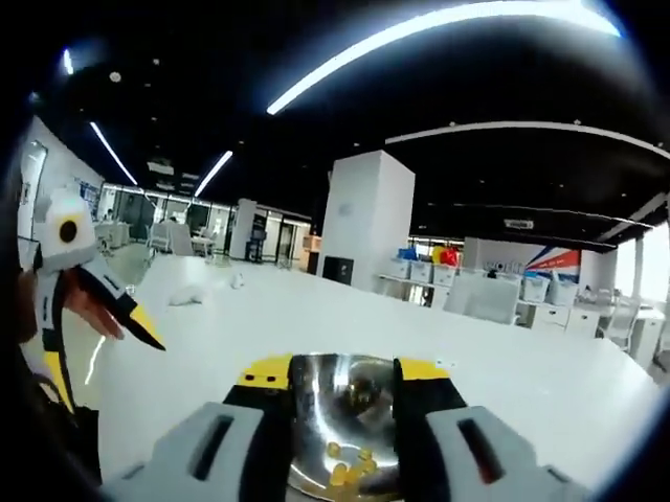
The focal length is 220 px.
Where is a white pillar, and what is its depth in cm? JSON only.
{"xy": [371, 196], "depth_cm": 305.3}
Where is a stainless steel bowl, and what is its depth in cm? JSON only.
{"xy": [345, 426], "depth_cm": 17.0}
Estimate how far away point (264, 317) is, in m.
0.575
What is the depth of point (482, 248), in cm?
697.6
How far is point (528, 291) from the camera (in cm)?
156.2
